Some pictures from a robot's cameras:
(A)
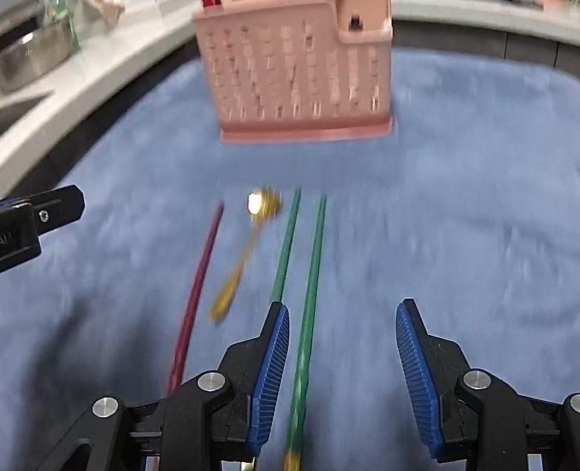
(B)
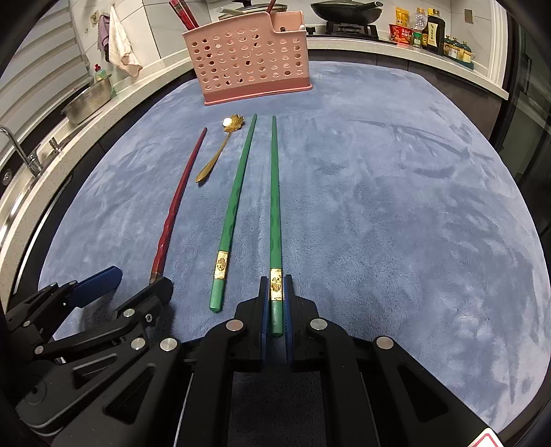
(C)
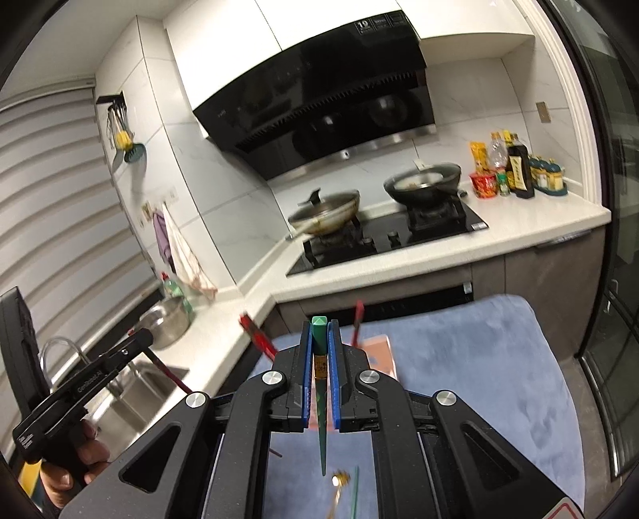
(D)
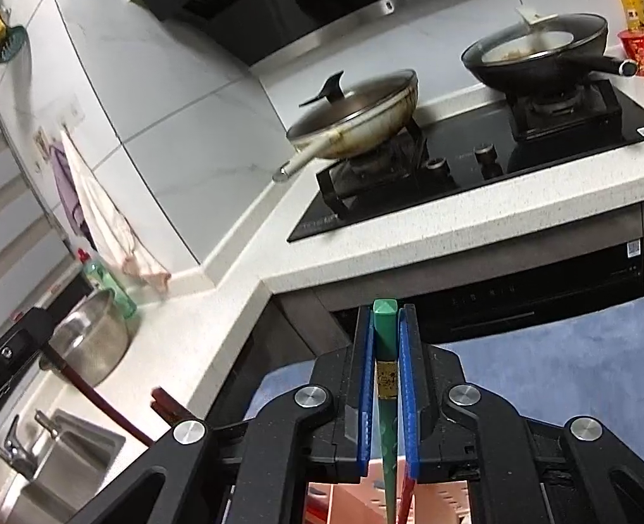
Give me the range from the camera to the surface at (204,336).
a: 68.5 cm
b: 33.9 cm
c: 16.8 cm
a
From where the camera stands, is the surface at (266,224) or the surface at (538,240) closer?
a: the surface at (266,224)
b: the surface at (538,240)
b
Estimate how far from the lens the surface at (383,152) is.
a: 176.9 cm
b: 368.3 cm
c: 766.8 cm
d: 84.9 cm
d
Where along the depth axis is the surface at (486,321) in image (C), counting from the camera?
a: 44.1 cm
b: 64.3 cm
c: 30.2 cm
a
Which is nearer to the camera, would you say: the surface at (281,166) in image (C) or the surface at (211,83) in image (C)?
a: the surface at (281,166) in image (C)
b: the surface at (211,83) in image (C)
b
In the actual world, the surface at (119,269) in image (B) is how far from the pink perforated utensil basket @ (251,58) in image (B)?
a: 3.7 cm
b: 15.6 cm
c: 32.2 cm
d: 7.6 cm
c
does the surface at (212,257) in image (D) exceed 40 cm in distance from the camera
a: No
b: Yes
b
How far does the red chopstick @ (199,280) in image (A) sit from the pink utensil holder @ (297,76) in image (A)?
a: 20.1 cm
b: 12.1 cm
a
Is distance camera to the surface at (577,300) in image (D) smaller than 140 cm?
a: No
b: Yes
b
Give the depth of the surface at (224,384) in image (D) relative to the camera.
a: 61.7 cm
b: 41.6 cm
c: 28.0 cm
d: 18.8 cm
a
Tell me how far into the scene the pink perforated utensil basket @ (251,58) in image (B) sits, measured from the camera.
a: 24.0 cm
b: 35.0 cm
a
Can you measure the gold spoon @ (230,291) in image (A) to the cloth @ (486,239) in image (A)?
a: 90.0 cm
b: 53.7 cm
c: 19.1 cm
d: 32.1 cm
c
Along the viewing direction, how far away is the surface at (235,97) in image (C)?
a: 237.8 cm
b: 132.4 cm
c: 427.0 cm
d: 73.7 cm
d
